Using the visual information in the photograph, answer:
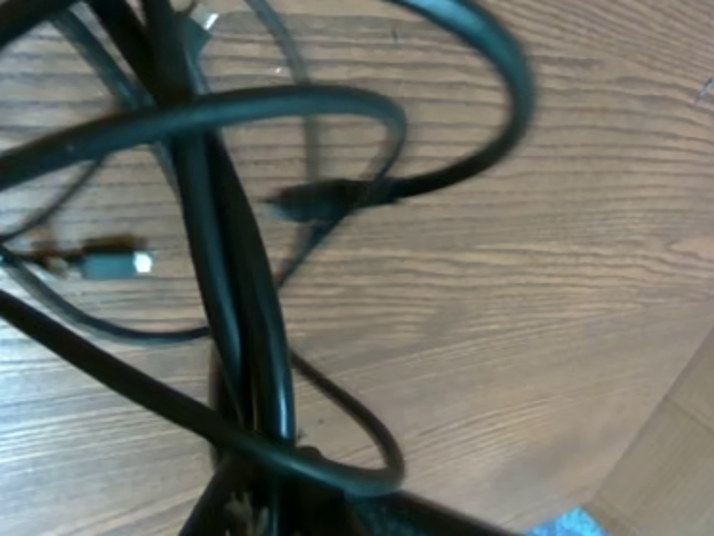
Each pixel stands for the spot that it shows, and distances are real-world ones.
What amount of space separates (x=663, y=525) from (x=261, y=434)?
2.966 ft

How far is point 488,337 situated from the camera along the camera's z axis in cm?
46.3

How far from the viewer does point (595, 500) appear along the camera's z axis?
898mm

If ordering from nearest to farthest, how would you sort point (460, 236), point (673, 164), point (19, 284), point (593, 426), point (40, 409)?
point (19, 284) < point (40, 409) < point (460, 236) < point (673, 164) < point (593, 426)

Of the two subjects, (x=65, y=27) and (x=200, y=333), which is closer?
(x=65, y=27)

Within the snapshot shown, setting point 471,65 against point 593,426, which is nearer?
point 471,65

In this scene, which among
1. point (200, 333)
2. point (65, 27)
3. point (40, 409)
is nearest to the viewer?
point (65, 27)

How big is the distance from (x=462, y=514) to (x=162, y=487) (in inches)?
15.27

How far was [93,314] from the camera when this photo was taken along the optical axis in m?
0.248

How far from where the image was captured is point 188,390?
0.307 meters

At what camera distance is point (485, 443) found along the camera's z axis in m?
0.574

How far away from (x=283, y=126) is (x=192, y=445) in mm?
186

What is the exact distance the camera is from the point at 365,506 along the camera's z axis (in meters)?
0.101

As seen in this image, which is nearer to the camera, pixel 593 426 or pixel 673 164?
pixel 673 164

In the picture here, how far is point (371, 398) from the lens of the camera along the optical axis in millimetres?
416

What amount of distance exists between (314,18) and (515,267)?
250 mm

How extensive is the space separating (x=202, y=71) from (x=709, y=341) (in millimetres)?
767

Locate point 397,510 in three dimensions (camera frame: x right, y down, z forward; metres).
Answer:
(0.006, 0.040, 0.103)

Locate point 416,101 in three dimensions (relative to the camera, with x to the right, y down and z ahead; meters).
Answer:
(0.027, -0.078, 0.292)

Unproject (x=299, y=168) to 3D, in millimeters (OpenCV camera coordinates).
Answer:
(-26, -44, 272)

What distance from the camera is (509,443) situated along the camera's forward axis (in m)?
0.608

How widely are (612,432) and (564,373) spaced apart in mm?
249

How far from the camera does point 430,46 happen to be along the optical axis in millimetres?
278
